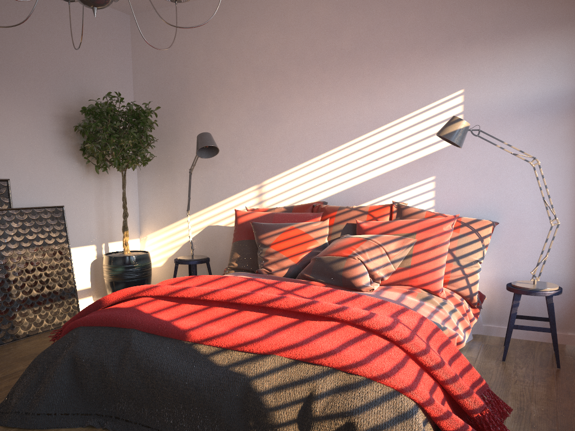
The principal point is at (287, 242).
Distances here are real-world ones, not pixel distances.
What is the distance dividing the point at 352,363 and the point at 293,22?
131 inches

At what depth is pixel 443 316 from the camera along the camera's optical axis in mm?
2882

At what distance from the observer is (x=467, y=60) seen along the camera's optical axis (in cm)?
369

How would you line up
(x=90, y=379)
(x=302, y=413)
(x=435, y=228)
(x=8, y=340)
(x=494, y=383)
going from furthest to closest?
1. (x=8, y=340)
2. (x=435, y=228)
3. (x=494, y=383)
4. (x=90, y=379)
5. (x=302, y=413)

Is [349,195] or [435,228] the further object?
[349,195]

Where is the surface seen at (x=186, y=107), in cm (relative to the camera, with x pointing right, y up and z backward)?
(-99, 133, -489)

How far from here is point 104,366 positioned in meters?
2.40

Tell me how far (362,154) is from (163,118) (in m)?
2.15

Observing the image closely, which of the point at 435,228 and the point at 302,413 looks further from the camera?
the point at 435,228

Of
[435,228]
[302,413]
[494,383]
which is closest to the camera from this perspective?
[302,413]

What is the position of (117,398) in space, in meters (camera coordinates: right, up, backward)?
(-0.83, -0.76, -2.41)

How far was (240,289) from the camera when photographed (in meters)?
2.76

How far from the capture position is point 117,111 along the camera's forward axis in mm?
4332

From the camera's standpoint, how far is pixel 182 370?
2224 mm

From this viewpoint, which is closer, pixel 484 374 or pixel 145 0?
pixel 484 374

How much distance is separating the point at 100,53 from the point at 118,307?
10.2ft

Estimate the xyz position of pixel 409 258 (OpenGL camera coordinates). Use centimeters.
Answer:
(80, -10, -327)

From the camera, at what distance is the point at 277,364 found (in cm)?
208

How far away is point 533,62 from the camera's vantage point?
350 cm

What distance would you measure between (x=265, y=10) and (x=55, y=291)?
3025 mm

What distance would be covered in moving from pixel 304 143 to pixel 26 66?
7.85 feet

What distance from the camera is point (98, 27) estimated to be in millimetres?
4744

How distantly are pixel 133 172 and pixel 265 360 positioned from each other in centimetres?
369
